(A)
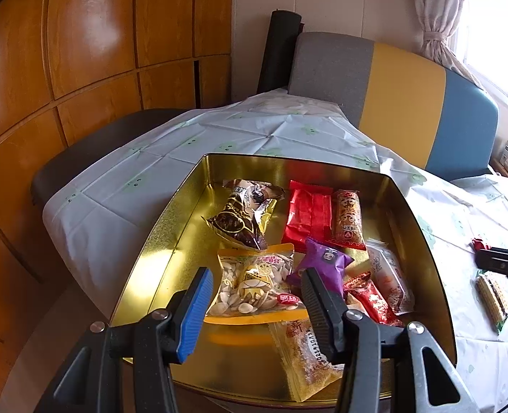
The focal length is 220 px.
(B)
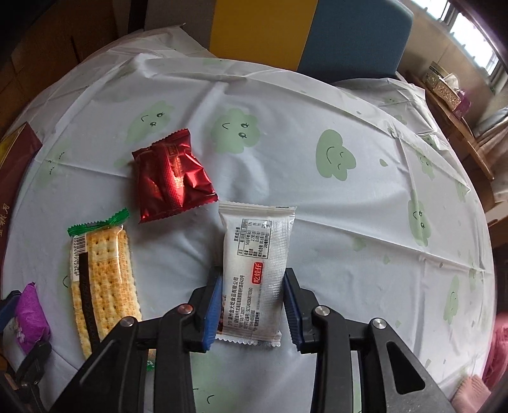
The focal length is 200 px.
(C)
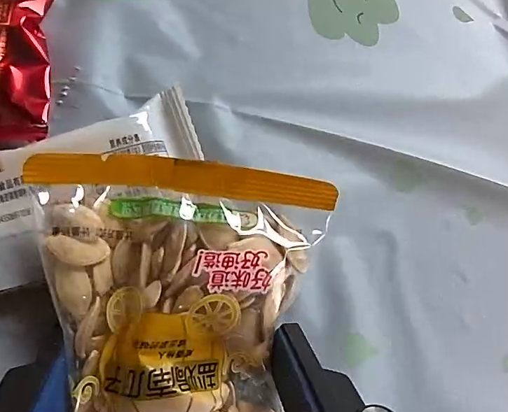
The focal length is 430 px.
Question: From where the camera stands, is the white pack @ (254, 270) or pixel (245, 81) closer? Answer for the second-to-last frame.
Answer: Looks like the white pack @ (254, 270).

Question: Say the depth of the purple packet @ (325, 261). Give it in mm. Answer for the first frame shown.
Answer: Maybe 186 mm.

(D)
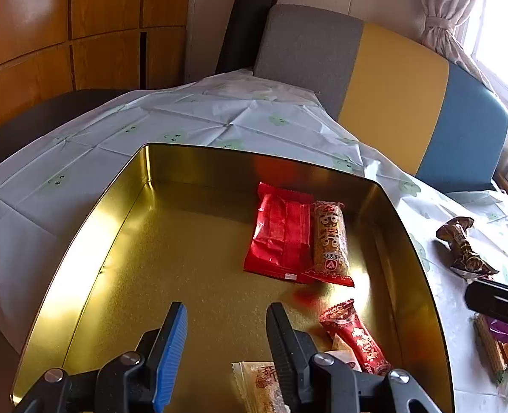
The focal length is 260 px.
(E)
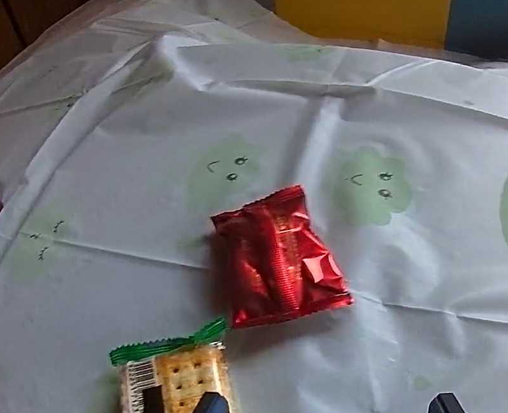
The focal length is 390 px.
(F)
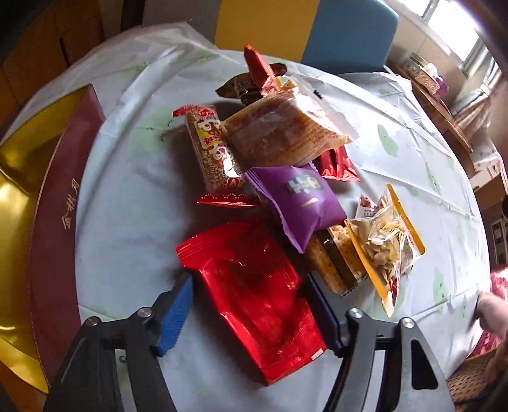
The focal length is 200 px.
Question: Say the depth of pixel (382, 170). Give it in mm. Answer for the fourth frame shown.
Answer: Roughly 424 mm.

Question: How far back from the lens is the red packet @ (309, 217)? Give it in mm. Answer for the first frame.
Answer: The depth is 255 mm.

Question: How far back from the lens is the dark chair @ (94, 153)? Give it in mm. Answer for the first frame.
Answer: Roughly 456 mm.

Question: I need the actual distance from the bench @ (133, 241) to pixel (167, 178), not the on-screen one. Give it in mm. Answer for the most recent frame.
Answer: That's roughly 54 mm.

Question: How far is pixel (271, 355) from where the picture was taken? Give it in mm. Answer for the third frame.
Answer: I'd say 109 mm.

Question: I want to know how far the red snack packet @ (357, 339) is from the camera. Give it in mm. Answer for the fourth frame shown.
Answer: Depth: 158 mm.

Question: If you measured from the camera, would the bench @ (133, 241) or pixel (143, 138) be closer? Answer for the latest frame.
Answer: The closer one is the bench @ (133, 241).

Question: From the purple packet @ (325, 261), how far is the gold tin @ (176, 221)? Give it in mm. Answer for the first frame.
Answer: It's about 162 mm.

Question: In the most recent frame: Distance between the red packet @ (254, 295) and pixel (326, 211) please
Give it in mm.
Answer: About 61 mm.

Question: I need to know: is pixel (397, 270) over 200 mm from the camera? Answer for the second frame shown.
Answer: no

